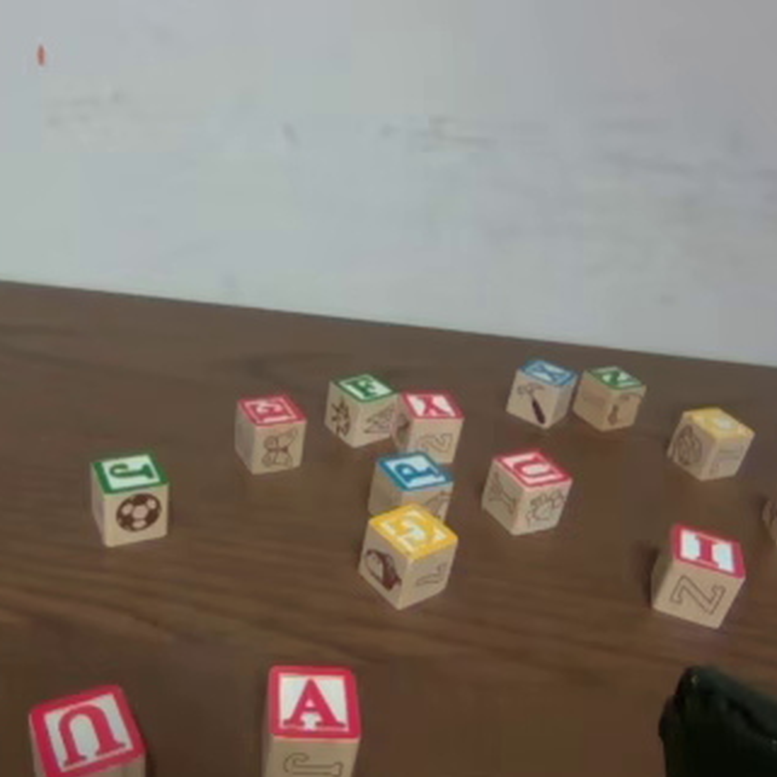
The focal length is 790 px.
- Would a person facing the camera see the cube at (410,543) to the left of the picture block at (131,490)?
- yes
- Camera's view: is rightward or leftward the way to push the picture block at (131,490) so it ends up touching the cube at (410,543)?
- rightward
